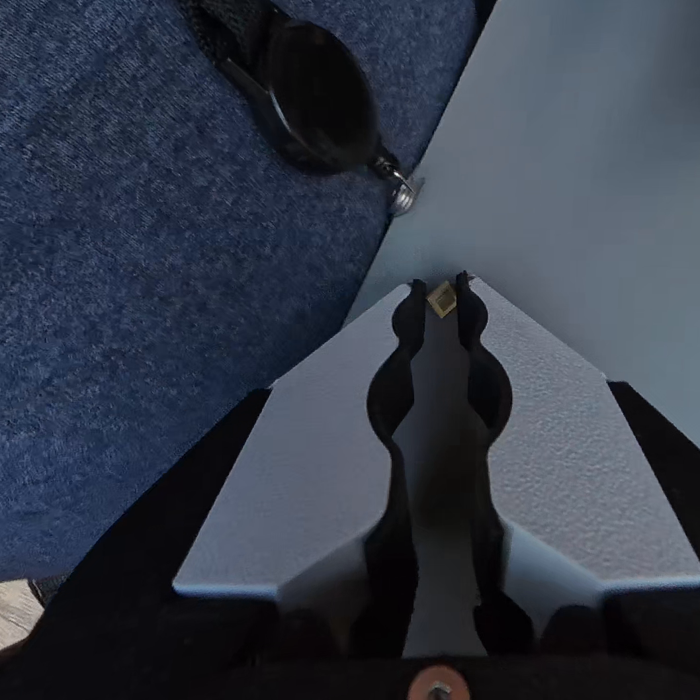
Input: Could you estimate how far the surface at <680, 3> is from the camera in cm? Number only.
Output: 14.7
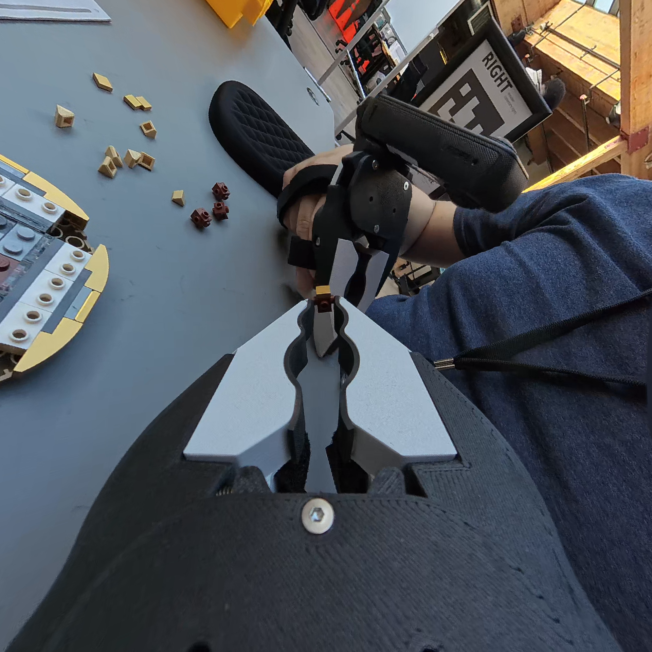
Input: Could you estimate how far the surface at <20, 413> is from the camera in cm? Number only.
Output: 10.1
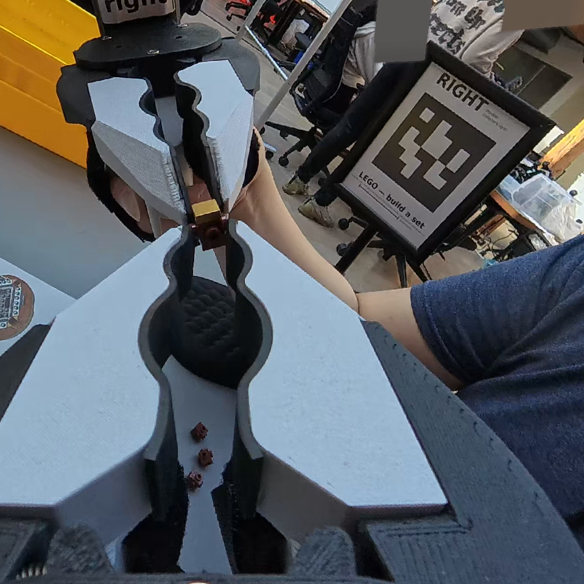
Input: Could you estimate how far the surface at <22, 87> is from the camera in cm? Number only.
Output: 45.9
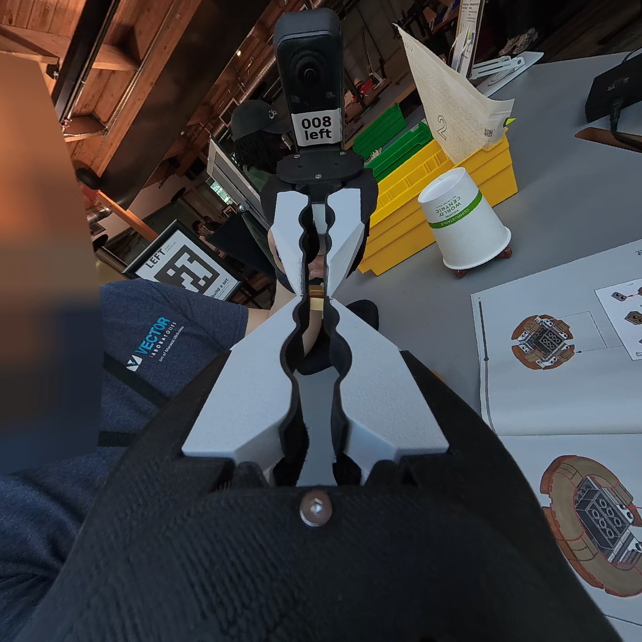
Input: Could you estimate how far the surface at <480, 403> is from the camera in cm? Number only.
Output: 26.8
